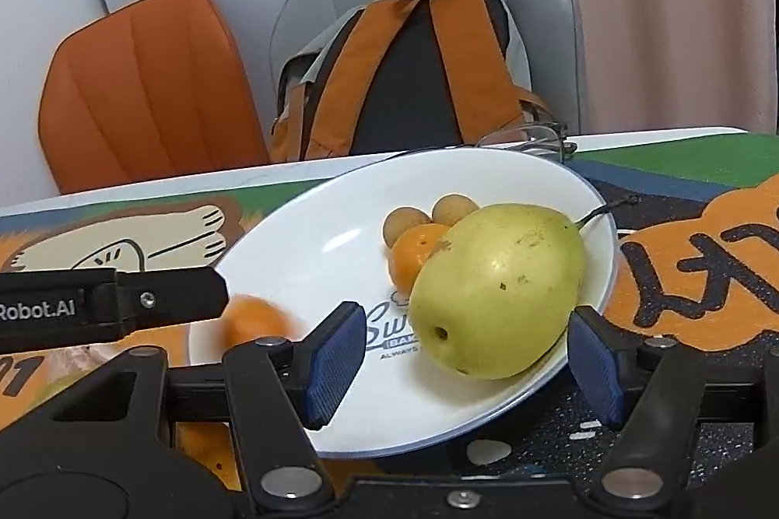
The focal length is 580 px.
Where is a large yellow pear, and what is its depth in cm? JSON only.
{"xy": [496, 296], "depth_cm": 20.3}
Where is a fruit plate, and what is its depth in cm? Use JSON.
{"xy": [319, 254], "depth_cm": 32.2}
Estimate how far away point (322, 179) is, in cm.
44.7
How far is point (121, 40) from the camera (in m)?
1.01
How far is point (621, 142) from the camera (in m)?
0.39
